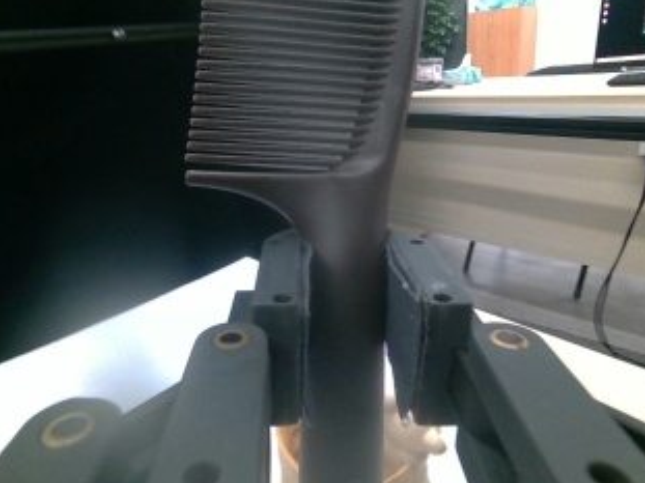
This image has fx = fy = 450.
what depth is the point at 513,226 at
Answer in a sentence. It's roughly 5 feet from the lens.
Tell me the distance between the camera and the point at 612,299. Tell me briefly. About 5 feet from the camera.
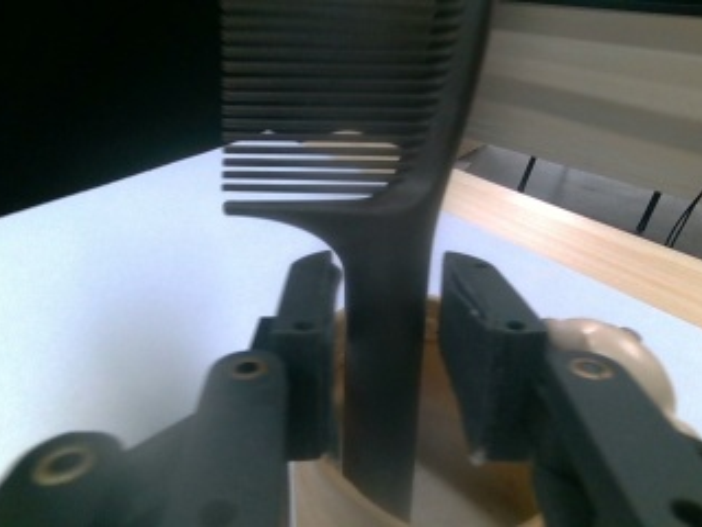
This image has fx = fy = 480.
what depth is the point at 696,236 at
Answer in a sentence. It's roughly 5 feet from the lens.
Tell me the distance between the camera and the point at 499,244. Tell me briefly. About 1 foot from the camera.
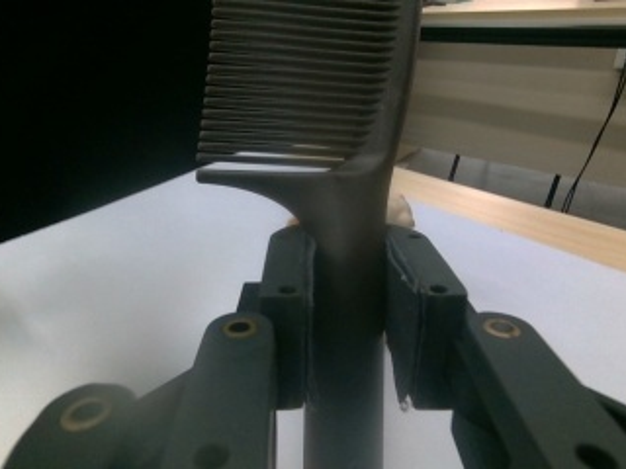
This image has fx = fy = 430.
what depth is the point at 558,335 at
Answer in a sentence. It's roughly 1 foot from the lens.
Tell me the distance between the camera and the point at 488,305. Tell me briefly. About 1 foot from the camera.
